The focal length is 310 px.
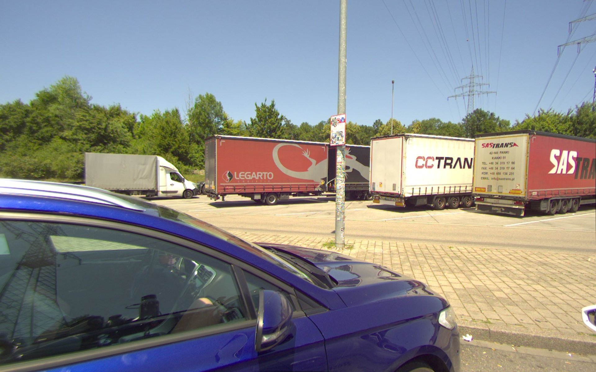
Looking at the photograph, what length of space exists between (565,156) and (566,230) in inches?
326

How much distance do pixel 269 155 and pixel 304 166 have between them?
2.62 m

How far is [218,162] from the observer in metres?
17.4

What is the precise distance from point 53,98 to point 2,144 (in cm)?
991

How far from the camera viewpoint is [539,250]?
625cm

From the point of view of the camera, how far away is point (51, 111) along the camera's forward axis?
4244 cm

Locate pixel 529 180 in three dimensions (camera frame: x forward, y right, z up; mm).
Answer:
(14544, 10925, 342)

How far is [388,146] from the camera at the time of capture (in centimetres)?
1651

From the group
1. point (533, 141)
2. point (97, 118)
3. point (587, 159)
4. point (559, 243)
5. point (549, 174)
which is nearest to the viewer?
point (559, 243)

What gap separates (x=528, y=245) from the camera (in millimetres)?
7585

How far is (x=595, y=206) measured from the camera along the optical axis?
18.7 meters

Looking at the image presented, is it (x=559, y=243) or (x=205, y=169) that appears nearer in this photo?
(x=559, y=243)

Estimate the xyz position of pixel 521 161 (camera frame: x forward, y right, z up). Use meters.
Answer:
(14.02, 10.15, 1.18)

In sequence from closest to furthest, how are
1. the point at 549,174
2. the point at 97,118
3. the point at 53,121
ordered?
the point at 549,174 → the point at 97,118 → the point at 53,121

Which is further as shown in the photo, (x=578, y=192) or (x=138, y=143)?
(x=138, y=143)

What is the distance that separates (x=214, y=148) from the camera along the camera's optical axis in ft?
56.6

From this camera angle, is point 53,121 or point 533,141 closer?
point 533,141

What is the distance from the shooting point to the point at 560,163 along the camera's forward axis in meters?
16.1

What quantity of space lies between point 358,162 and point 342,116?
1665 cm

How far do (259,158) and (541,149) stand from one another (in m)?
14.7

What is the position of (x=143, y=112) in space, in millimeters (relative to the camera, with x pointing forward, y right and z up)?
(44348, -22735, 10589)

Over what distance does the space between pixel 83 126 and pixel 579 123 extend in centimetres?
5874

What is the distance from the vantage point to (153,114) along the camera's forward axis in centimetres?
4376
